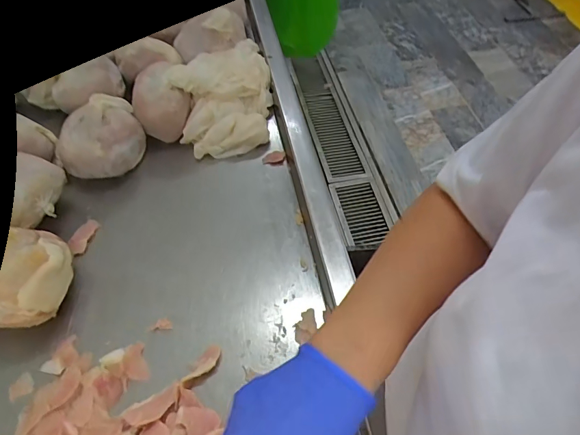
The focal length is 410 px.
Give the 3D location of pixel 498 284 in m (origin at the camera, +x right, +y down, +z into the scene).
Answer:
(0.117, 0.038, 0.229)

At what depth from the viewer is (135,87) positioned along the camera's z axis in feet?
2.363

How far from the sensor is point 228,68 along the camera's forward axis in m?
0.783

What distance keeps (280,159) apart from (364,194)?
1080 mm

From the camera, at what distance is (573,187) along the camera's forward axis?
207mm

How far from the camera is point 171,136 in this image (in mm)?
736

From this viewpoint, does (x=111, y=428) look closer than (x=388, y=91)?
Yes

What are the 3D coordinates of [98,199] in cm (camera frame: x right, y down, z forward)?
(-32.6, -3.1, 69.1)

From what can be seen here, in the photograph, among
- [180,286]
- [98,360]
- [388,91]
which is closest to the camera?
[98,360]

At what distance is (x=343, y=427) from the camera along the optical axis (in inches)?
10.52

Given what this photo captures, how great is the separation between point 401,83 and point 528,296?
2.137 m

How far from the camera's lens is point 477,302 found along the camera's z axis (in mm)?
235

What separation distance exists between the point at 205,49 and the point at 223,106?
0.194m

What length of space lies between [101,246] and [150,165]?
0.555ft

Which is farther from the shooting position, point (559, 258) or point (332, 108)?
point (332, 108)

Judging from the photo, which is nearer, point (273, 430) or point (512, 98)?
point (273, 430)

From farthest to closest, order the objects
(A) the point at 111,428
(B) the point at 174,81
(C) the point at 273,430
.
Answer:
(B) the point at 174,81 → (A) the point at 111,428 → (C) the point at 273,430

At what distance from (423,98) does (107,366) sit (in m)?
1.943

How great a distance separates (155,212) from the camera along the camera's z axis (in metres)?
0.645

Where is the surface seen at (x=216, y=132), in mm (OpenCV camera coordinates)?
(-130, -150, 718)

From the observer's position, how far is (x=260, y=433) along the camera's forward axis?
0.867 ft

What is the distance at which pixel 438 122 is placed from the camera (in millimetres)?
1975

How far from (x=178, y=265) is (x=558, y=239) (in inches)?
19.41
